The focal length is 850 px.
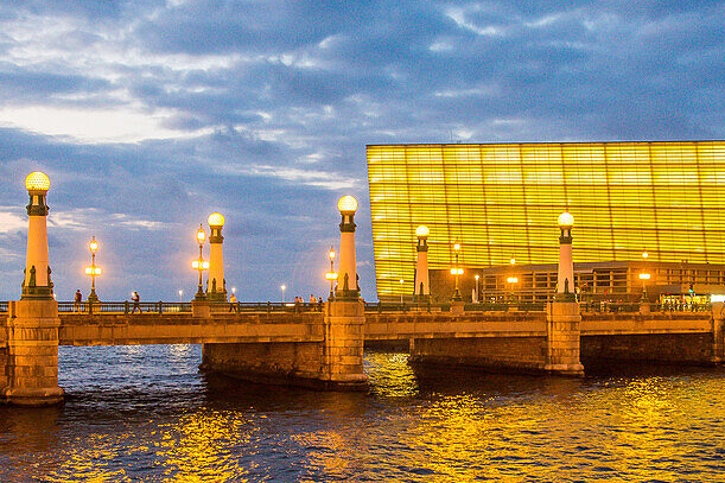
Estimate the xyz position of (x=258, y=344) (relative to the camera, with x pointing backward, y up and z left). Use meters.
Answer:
(-54.67, -6.64, 6.66)

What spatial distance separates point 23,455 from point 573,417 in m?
24.0

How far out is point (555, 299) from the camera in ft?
196

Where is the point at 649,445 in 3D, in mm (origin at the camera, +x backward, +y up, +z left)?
(-31756, -7773, -10923)

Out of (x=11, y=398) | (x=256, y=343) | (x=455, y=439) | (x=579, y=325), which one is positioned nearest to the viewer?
(x=455, y=439)

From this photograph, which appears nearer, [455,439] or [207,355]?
[455,439]

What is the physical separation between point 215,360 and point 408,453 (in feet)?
116

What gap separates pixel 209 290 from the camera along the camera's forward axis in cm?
5425

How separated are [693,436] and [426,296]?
26.9m

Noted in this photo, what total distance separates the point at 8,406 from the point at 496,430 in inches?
892

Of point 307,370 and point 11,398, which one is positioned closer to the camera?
point 11,398

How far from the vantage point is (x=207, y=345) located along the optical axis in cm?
6587

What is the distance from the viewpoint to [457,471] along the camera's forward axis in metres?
27.1

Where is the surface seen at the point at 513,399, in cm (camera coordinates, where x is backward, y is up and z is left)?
(-4730, -889, -847)

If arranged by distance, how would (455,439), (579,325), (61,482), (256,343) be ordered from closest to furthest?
(61,482), (455,439), (256,343), (579,325)

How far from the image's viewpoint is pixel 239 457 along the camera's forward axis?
97.5 feet

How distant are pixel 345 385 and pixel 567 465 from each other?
22256 millimetres

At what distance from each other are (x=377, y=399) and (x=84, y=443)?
18.6 meters

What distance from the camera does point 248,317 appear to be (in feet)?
155

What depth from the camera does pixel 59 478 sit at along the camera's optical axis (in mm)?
25933

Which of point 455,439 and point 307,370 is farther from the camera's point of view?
point 307,370

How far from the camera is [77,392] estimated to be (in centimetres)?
5567

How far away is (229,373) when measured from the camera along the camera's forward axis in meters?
59.5
